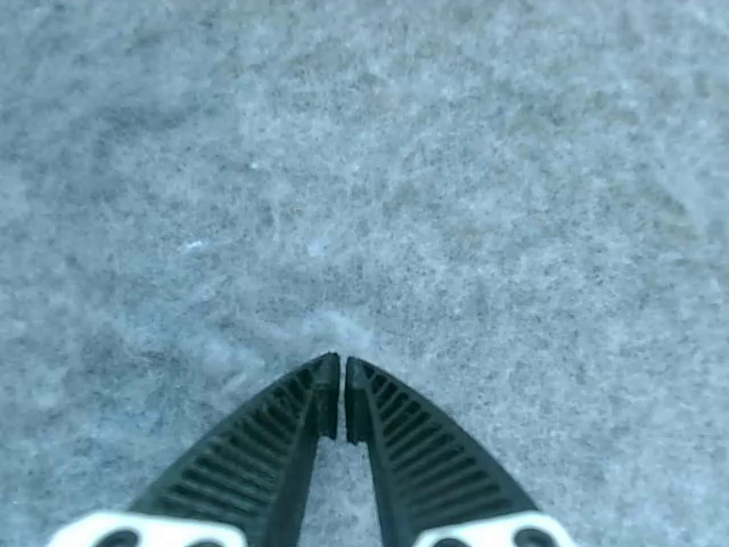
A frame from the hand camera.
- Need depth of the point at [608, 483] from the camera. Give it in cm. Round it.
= 13
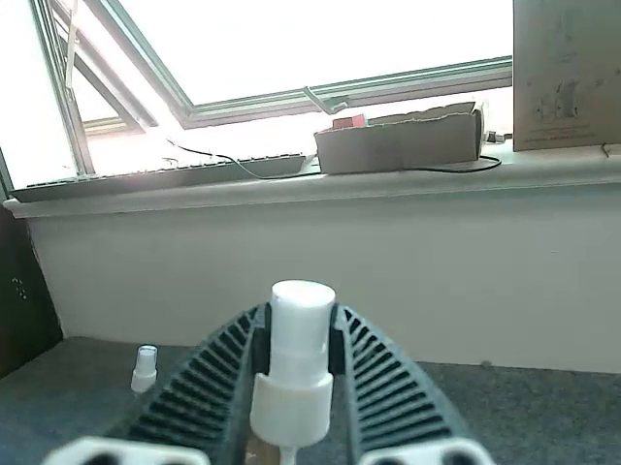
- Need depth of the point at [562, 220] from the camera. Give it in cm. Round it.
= 48
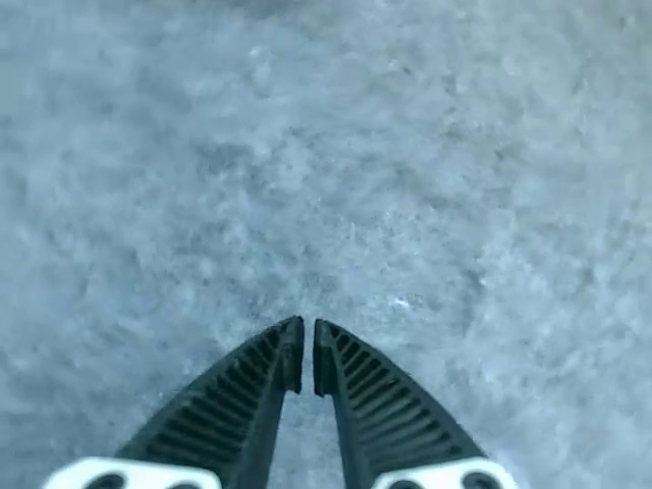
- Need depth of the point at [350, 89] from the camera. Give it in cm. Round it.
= 17
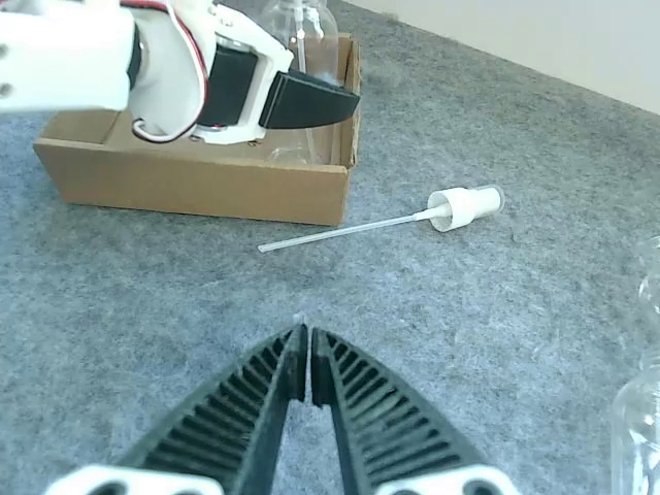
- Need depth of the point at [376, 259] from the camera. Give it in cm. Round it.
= 25
